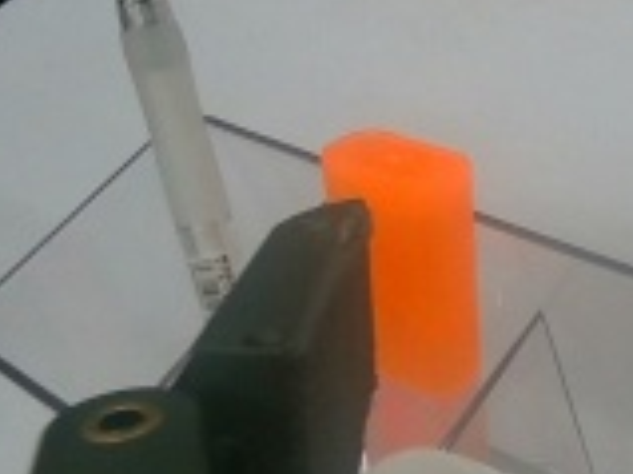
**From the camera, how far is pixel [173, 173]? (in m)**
~0.180 meters

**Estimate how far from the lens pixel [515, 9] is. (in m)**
~0.346 meters

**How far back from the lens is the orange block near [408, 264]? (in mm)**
~129 millimeters

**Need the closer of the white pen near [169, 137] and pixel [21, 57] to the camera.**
The white pen near [169, 137]

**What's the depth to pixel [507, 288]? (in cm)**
~14.3 centimeters

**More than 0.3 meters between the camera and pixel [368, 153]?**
No

